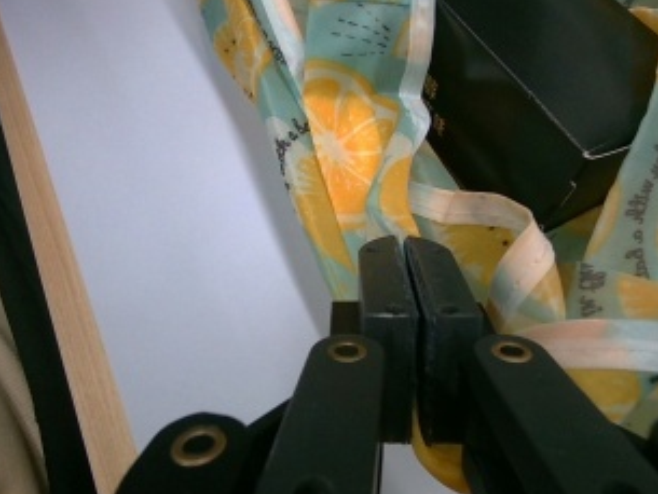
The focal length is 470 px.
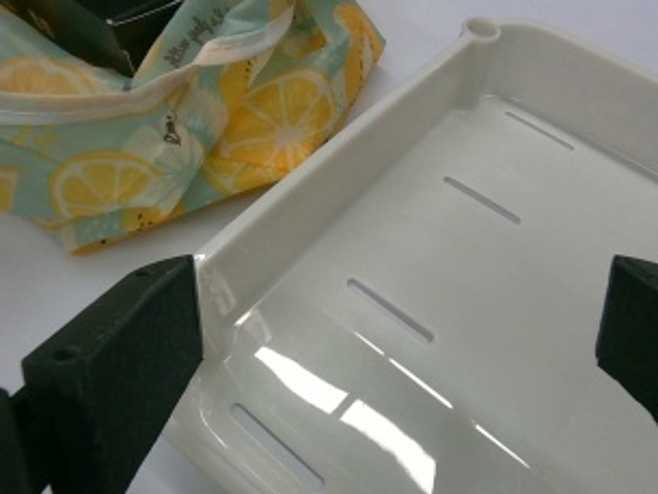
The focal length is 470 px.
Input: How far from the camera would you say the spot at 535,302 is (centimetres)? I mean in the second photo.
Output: 16.1
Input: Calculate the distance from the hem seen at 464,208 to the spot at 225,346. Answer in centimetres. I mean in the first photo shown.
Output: 8.1
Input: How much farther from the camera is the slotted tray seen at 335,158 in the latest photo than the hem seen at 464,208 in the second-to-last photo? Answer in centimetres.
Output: 3.1
